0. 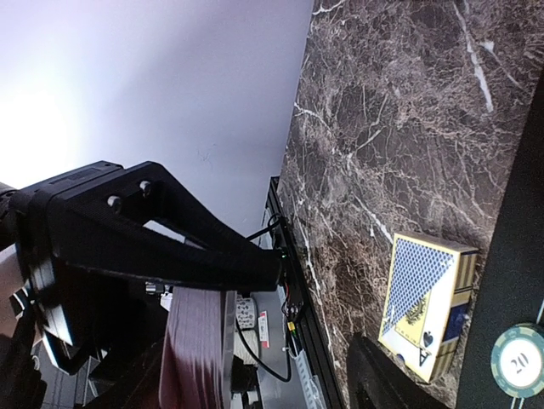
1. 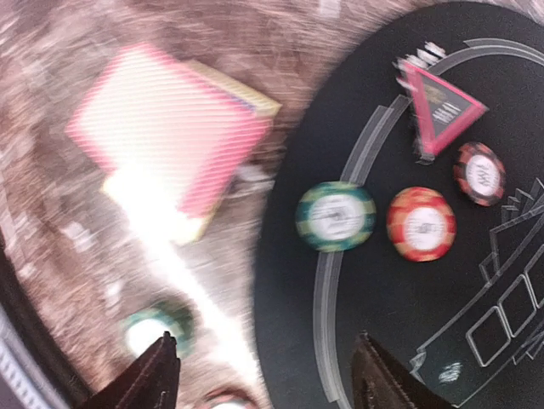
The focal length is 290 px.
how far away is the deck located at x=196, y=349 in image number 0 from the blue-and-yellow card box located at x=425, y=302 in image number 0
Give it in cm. I get 15 centimetres.
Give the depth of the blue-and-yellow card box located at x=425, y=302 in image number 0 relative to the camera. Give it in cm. The camera is 16 centimetres from the blue-and-yellow card box located at x=425, y=302 in image number 0.
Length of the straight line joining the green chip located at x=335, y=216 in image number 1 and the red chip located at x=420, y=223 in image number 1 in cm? About 5 centimetres.
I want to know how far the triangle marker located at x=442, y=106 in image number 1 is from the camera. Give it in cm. Maybe 16 centimetres.
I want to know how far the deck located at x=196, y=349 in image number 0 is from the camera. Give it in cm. Looks like 7 centimetres.
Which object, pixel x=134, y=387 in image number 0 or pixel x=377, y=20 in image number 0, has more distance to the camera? Pixel x=377, y=20 in image number 0.
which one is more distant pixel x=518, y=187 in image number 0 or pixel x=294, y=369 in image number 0 Pixel x=294, y=369 in image number 0, I'd say.
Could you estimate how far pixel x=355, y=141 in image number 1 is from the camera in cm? Pixel x=355, y=141 in image number 1 sits about 17 centimetres away.
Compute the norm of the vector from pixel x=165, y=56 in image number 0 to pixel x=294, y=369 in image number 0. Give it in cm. 58 centimetres
